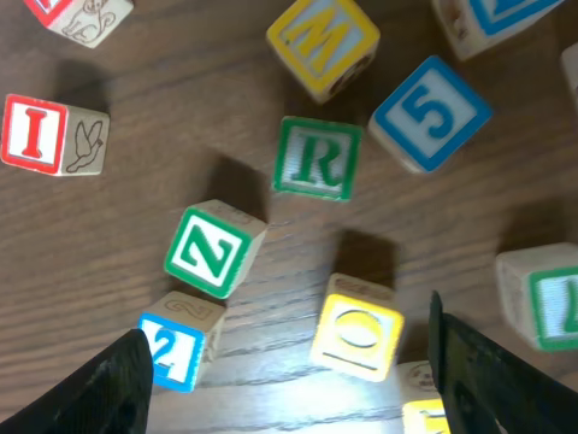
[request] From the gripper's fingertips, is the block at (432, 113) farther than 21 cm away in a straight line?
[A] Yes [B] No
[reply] [B] No
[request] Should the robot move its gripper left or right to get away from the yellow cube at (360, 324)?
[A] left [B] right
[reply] [A] left
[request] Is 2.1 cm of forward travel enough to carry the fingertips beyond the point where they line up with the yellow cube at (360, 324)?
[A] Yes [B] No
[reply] [B] No
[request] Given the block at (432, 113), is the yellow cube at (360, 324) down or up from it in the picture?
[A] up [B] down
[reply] [B] down
